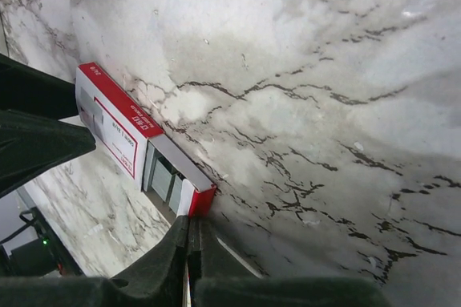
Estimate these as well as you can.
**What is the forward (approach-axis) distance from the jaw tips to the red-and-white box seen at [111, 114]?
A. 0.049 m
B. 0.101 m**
A

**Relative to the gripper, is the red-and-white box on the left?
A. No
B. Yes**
B

